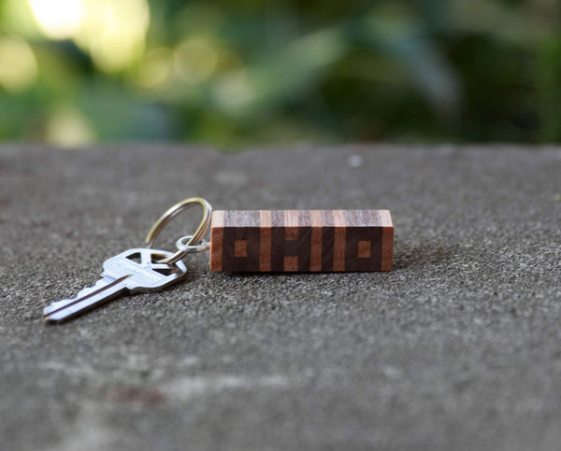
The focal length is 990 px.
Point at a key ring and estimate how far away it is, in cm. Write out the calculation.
Location: (186, 240)
Endpoints: (158, 261), (209, 204)
Span in pixels = √((209 − 158)² + (261 − 204)²) = 76 px
Real span ≈ 2.6 cm
Depth = focal length × real span / span in pixels = 990 × 2.6 / 76 = 33.9 cm
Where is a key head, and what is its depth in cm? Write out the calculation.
Location: (144, 270)
Endpoints: (103, 265), (185, 274)
Span in pixels = √((185 − 103)² + (274 − 265)²) = 82 px
Real span ≈ 2.7 cm
Depth = focal length × real span / span in pixels = 990 × 2.7 / 82 = 32.6 cm
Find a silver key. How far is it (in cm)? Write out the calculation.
Location: (120, 282)
Endpoints: (43, 314), (181, 261)
Span in pixels = √((181 − 43)² + (314 − 261)²) = 148 px
Real span ≈ 4.8 cm
Depth = focal length × real span / span in pixels = 990 × 4.8 / 148 = 32.1 cm
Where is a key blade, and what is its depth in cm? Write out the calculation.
Location: (86, 299)
Endpoints: (44, 317), (129, 276)
Span in pixels = √((129 − 44)² + (317 − 276)²) = 94 px
Real span ≈ 3.0 cm
Depth = focal length × real span / span in pixels = 990 × 3.0 / 94 = 31.6 cm
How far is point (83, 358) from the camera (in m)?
0.285
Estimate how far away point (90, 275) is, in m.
0.336
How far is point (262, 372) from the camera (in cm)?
27.9
